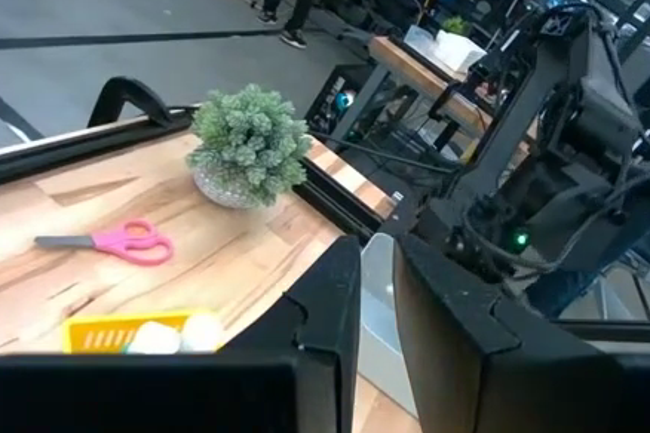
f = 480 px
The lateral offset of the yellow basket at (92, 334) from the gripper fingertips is 18.1 centimeters left.
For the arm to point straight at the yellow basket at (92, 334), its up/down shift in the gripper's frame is 16.1 centimeters down.
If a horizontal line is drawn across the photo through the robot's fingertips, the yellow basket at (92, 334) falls below it.
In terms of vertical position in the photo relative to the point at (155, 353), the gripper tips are further up.
